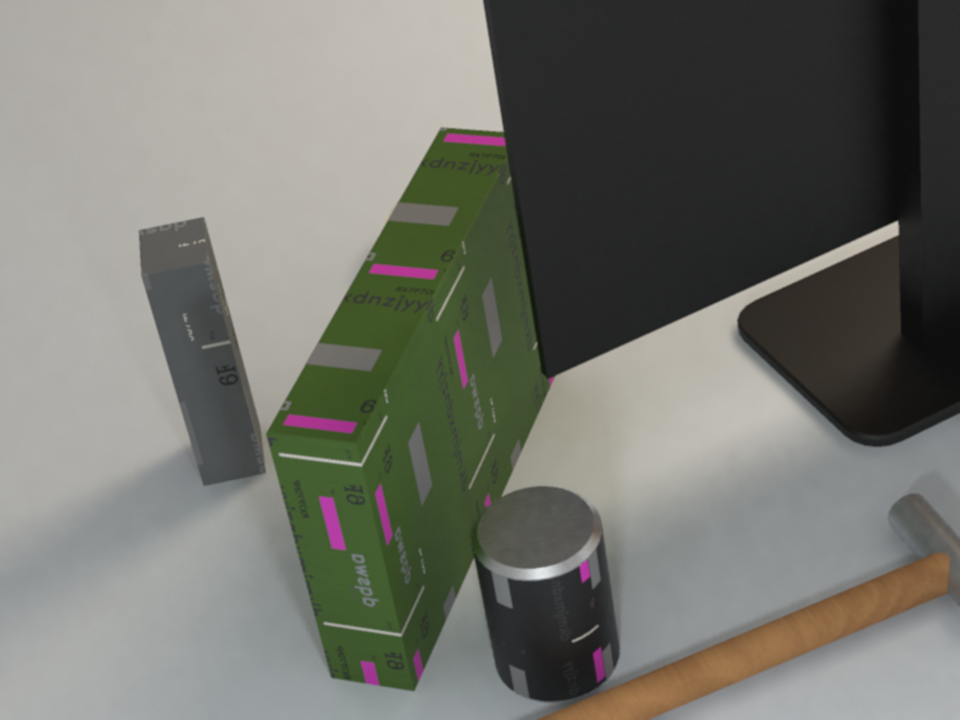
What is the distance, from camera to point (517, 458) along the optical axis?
1.46 metres

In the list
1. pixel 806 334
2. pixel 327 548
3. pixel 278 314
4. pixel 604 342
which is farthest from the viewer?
pixel 278 314

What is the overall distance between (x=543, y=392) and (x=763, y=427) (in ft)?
0.49

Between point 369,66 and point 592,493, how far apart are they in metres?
0.56

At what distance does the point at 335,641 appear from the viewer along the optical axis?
130.9 cm

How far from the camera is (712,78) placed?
1293mm

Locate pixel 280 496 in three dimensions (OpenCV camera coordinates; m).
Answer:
(-0.131, 0.089, 1.464)

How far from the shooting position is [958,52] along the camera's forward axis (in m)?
1.34

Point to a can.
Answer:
[546, 593]

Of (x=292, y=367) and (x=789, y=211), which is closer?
(x=789, y=211)

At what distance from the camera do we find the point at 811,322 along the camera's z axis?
4.952 ft

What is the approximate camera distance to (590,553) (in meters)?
1.24

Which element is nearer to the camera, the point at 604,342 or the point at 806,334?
the point at 604,342

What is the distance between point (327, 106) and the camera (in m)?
1.82

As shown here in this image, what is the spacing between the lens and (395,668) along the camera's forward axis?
1.31 meters

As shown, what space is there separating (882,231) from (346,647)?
529 mm

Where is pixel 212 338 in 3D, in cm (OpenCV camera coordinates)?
(-16.8, -1.4, 140.6)

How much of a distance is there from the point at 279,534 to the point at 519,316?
208 mm
